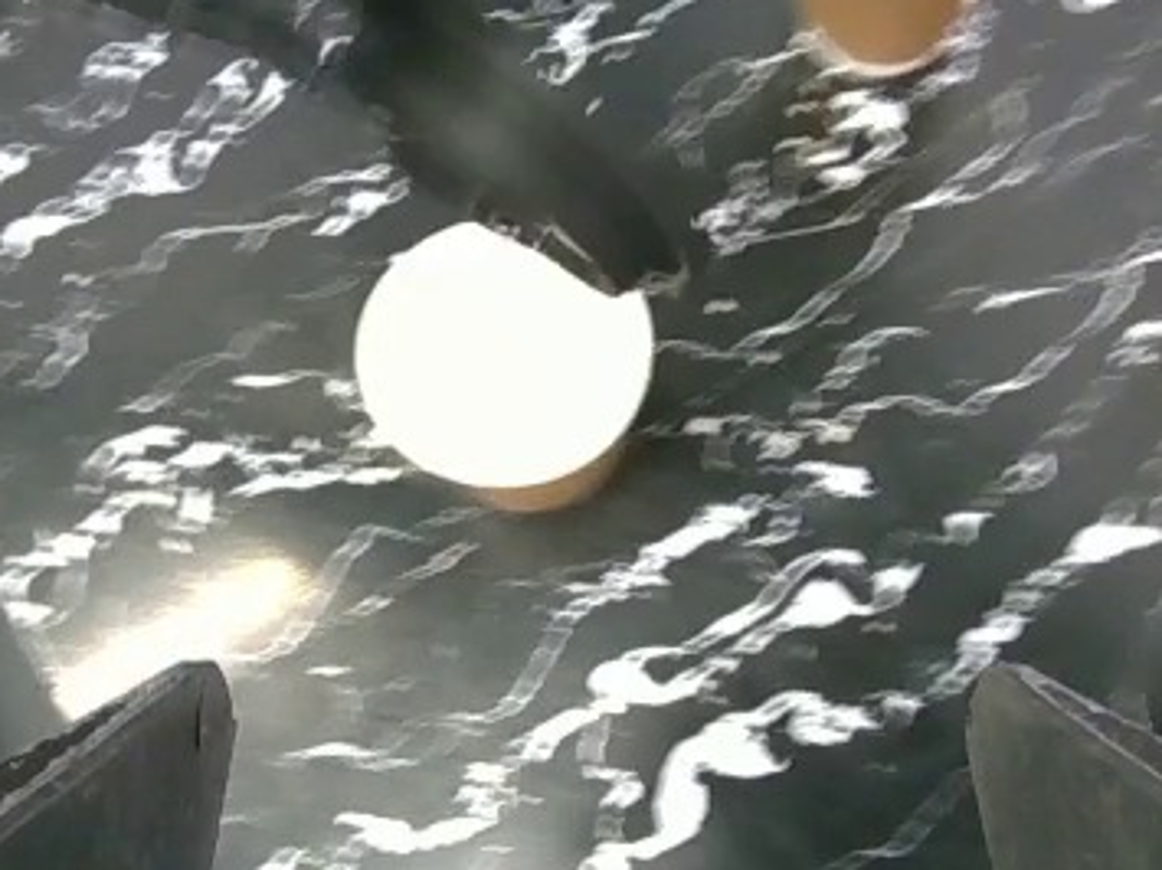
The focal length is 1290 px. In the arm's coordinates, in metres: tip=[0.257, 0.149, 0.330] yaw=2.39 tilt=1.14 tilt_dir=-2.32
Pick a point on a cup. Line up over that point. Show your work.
Cup: at (502, 364)
Spot straight below the gripper: (606, 820)
Offset right in the image ≈ -0.031 m
Offset up in the image ≈ 0.134 m
Image right, in the arm's axes = (cos(yaw), sin(yaw)) = (cos(2.39), sin(2.39)) = (-0.731, 0.683)
Image up, in the arm's axes = (-sin(yaw), cos(yaw)) = (-0.683, -0.731)
Move = offset right × image right + offset up × image up = -0.031 × (-0.731, 0.683) + 0.134 × (-0.683, -0.731) = (-0.069, -0.119) m
Target = tip + move = (0.257, 0.149) + (-0.069, -0.119) = (0.188, 0.030) m
Length of the move = √((-0.069)² + (-0.119)²) = 0.138 m
Lined up before the move (within 0.02 m)? 0.138 ≥ 0.02, so no
